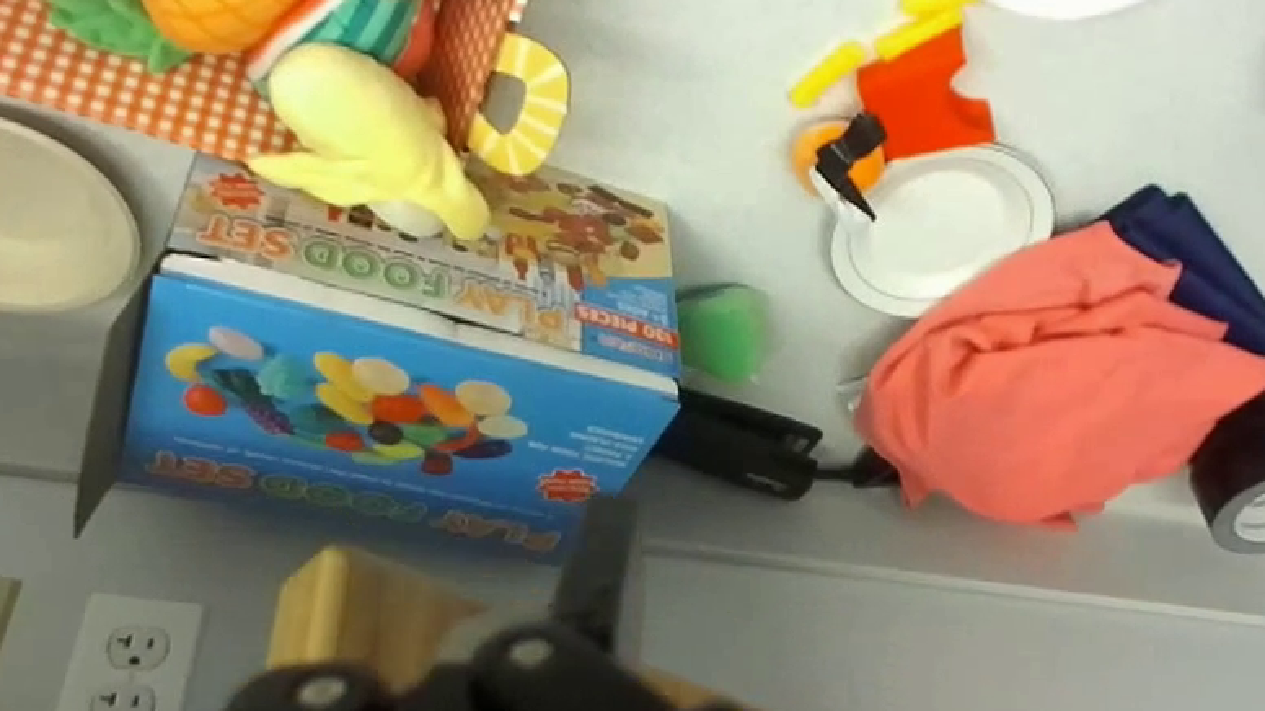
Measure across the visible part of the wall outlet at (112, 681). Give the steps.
Physical size ≈ 6.7 cm
Edge pixels: (69, 670), (181, 699)
Size in the image = sqrt((181 - 69)^2 + (699 - 670)^2) = 116 px
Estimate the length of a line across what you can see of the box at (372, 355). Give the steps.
Physical size ≈ 29.0 cm
Edge pixels: (109, 338), (675, 376)
Size in the image = sqrt((675 - 109)^2 + (376 - 338)^2) = 567 px
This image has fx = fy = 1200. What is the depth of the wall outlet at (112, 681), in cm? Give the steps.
Depth = focal length * physical size / size in the image = 1200 * 6.7 / 116 = 69.3 cm
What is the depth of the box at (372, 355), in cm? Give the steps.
Depth = focal length * physical size / size in the image = 1200 * 29.0 / 567 = 61.4 cm
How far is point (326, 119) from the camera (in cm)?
54.6
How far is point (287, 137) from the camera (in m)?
0.619
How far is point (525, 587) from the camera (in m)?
0.862
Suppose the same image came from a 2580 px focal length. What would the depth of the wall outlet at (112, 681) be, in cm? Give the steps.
Depth = focal length * physical size / size in the image = 2580 * 6.7 / 116 = 149.0 cm
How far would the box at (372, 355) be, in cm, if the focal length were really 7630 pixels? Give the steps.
Depth = focal length * physical size / size in the image = 7630 * 29.0 / 567 = 390.2 cm
